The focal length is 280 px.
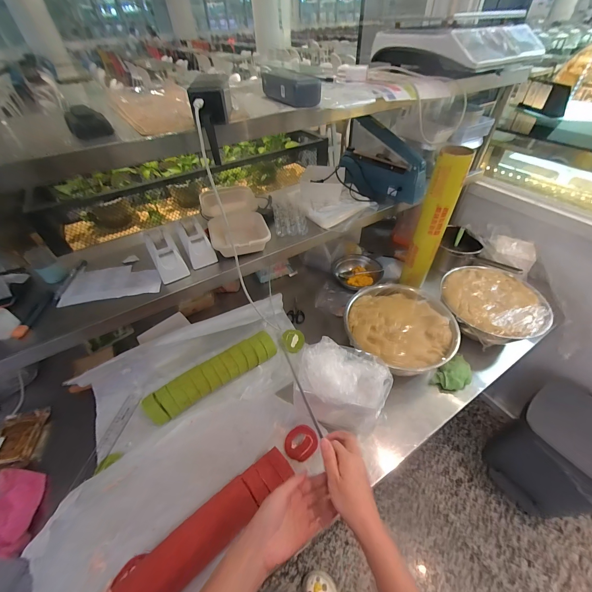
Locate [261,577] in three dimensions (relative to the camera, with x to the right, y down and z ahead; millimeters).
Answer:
(-46, 369, 363)

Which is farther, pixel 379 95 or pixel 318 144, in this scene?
pixel 318 144

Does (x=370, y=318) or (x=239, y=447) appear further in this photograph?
(x=370, y=318)

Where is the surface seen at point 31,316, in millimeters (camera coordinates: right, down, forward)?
(-570, 45, 596)

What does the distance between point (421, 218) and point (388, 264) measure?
315 millimetres

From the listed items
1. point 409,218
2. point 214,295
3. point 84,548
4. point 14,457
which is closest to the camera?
point 84,548

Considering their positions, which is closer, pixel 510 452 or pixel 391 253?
pixel 391 253

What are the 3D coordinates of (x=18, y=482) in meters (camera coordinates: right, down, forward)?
(-0.622, 0.417, 0.620)

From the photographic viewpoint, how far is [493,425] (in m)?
1.471

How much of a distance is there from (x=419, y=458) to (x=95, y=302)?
4.909ft

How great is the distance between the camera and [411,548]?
114.3 centimetres

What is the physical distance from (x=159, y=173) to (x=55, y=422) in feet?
3.322

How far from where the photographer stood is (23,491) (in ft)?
1.987

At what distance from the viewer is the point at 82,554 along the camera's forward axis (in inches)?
20.40

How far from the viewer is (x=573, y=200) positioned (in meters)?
1.216

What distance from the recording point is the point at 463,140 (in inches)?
34.92

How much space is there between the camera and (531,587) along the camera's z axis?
1.051 m

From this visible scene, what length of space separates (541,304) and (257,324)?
86.4 centimetres

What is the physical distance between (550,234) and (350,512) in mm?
1177

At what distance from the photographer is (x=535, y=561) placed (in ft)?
3.606

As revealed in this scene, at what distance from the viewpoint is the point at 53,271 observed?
25.26 inches

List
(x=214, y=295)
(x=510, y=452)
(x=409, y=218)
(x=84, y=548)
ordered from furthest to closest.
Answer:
(x=510, y=452) → (x=409, y=218) → (x=214, y=295) → (x=84, y=548)

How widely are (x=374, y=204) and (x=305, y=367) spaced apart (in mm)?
537
